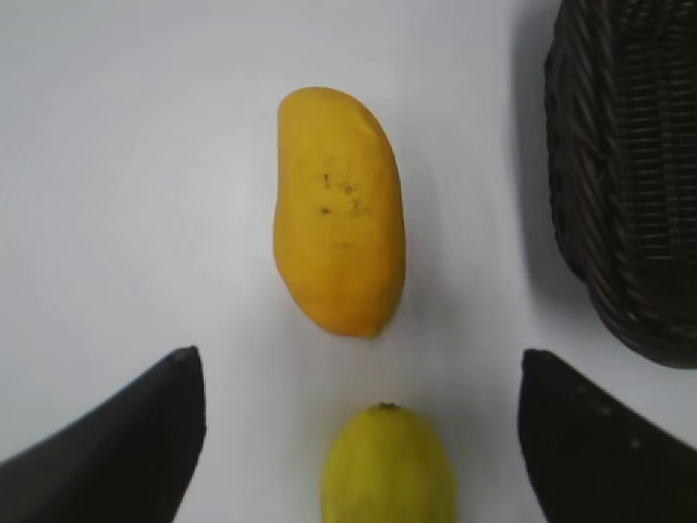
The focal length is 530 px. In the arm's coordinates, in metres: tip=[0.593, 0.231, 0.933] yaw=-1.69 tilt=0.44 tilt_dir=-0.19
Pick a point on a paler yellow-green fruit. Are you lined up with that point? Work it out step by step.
Paler yellow-green fruit: pixel (389, 467)
Where the gripper would land: (345, 332)
Error right in the image ≈ 0.017 m
Error up in the image ≈ -0.047 m
Image right, in the arm's axes = (cos(yaw), sin(yaw)) = (cos(-1.69), sin(-1.69)) = (-0.119, -0.993)
Image up, in the arm's axes = (-sin(yaw), cos(yaw)) = (0.993, -0.119)
Move = error right · image right + error up · image up = 0.017 · (-0.119, -0.993) + (-0.047) · (0.993, -0.119) = (-0.049, -0.011) m
Goal = tip + move = (0.593, 0.231) + (-0.049, -0.011) = (0.544, 0.220) m
Distance to move = √((-0.049)² + (-0.011)²) = 0.050 m
Lined up (within 0.02 m)? 0.050 ≥ 0.02, so no
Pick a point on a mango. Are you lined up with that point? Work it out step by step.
Mango: pixel (339, 209)
Where the gripper would land: (345, 332)
Error right in the image ≈ -0.005 m
Error up in the image ≈ 0.055 m
Image right, in the arm's axes = (cos(yaw), sin(yaw)) = (cos(-1.69), sin(-1.69)) = (-0.119, -0.993)
Image up, in the arm's axes = (-sin(yaw), cos(yaw)) = (0.993, -0.119)
Move = error right · image right + error up · image up = -0.005 · (-0.119, -0.993) + 0.055 · (0.993, -0.119) = (0.055, -0.002) m
Goal = tip + move = (0.593, 0.231) + (0.055, -0.002) = (0.648, 0.229) m
Distance to move = √(0.055² + (-0.002)²) = 0.055 m
Lined up (within 0.02 m)? 0.055 ≥ 0.02, so no
